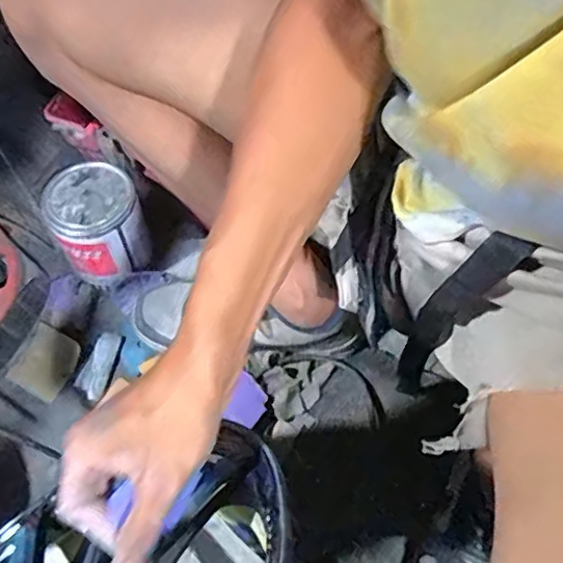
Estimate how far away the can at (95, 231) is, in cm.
71.4
